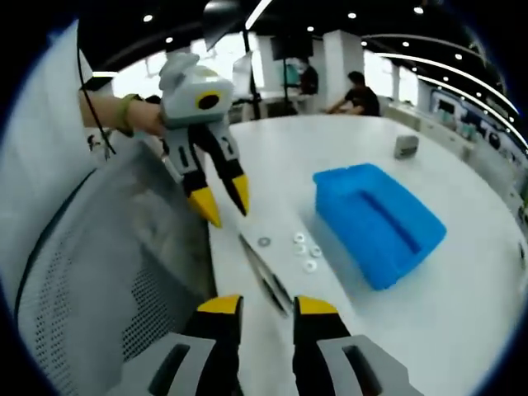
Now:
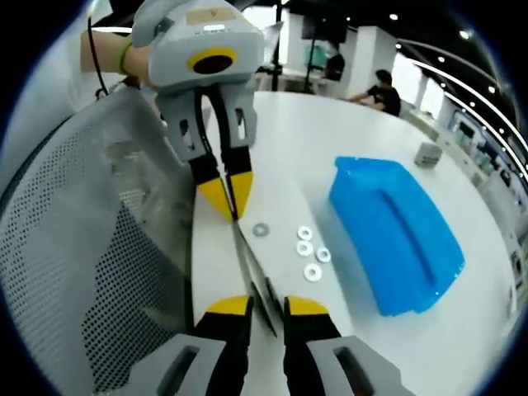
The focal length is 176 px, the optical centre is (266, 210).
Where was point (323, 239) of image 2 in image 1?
[314, 240]
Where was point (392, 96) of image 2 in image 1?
[368, 95]
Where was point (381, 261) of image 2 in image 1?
[362, 245]
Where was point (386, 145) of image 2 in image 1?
[364, 149]
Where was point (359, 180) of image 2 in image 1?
[337, 187]
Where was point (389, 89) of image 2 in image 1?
[364, 89]
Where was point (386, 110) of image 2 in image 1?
[364, 112]
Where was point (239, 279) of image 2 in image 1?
[253, 280]
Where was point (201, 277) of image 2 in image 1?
[223, 284]
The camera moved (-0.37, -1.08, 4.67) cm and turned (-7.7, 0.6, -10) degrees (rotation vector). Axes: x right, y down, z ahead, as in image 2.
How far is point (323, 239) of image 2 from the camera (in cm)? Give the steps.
In image 1: (314, 240)
Lens distortion: small
With the camera's turn undone = (314, 240) rotated by (7.7, -0.6, 10) degrees = (307, 224)
Parallax in x = 307 - 323 = -16 px
Pixels from centre = 307 - 266 = 41 px
Depth = (focal length * move right - pixels from centre * move ahead) / parallax = (176 * (-0.37) - 41 * 4.67) / (-16) = (-65.12 - 191.47) / (-16) = -256.59 / (-16) = 16.0 cm
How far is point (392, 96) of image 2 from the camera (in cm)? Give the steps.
In image 1: (368, 95)
Lens distortion: too large to triangulate
Estimated depth ≈ 120.1 cm
